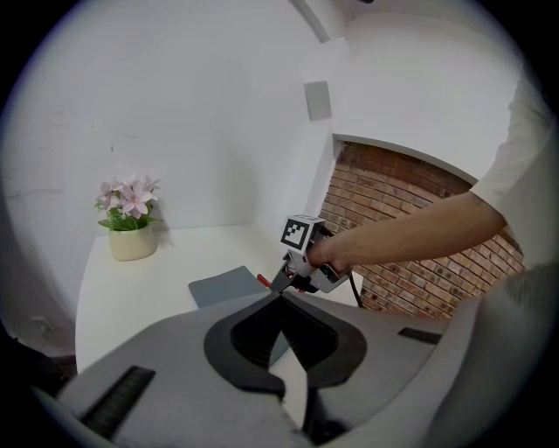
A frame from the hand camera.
In this photo, of the notebook at (x=225, y=285) and the point at (x=373, y=192), the one closer to the camera is the notebook at (x=225, y=285).
The point at (x=323, y=148) sits 72 centimeters from the camera.
The depth of the point at (x=251, y=292) is 28 centimeters.
Given the point at (x=174, y=145) and the point at (x=304, y=258), the farther one from the lens is the point at (x=174, y=145).
